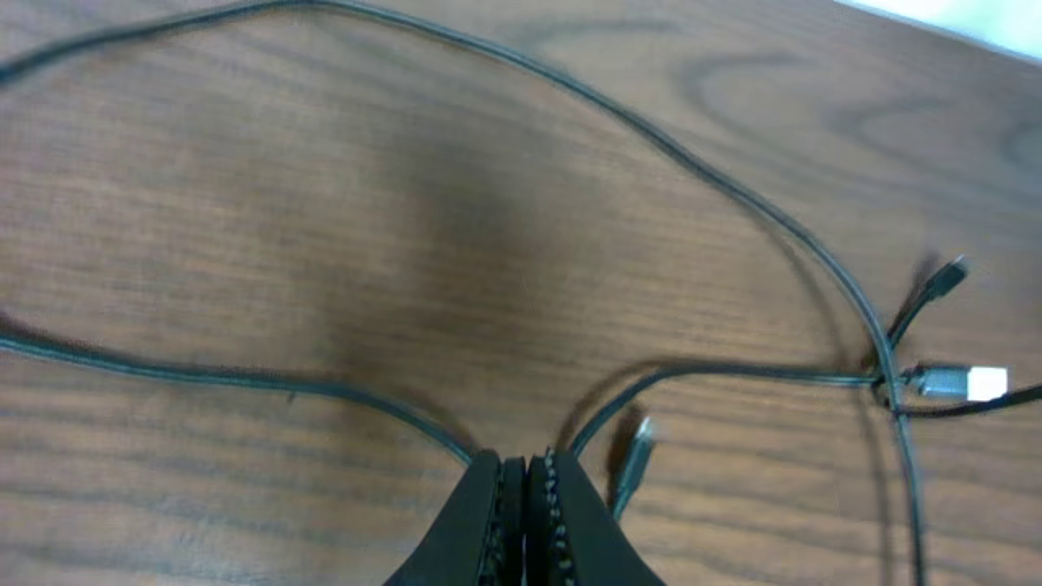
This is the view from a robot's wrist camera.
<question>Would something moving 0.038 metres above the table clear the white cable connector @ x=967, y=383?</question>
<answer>yep</answer>
